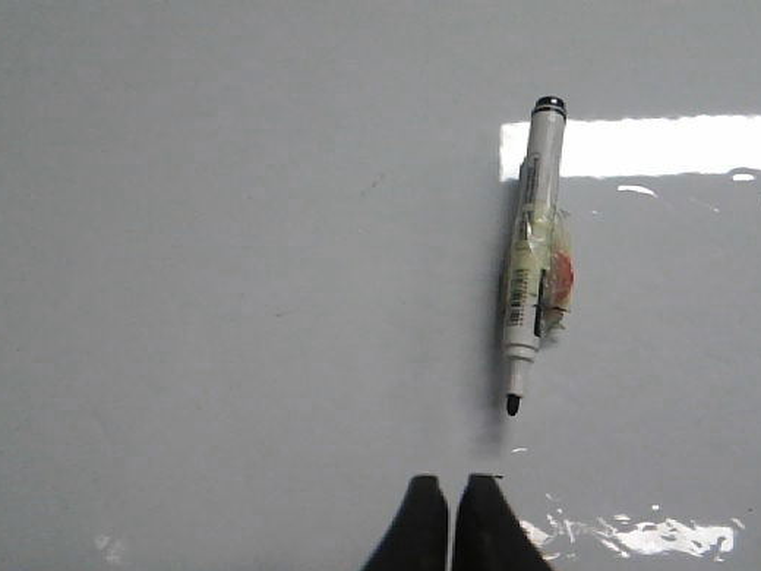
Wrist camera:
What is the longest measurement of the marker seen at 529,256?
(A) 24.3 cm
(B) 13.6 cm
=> (B)
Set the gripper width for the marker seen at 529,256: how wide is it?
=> 1.6 cm.
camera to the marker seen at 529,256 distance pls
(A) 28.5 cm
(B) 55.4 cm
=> (A)
